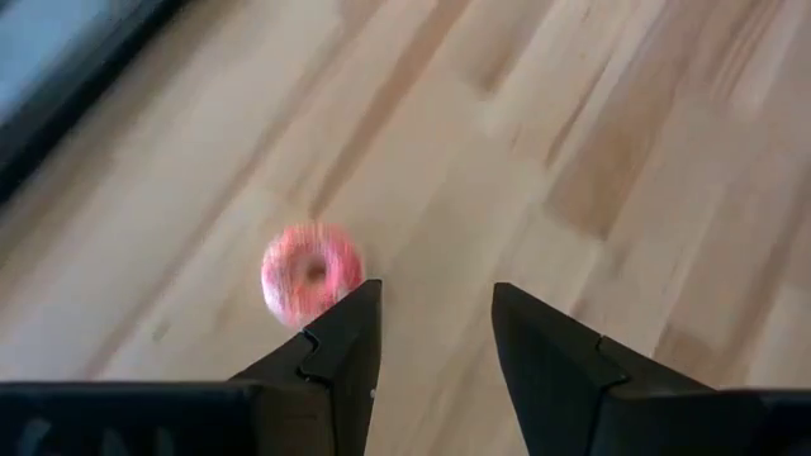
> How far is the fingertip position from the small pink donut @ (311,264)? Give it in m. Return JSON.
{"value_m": 0.117}
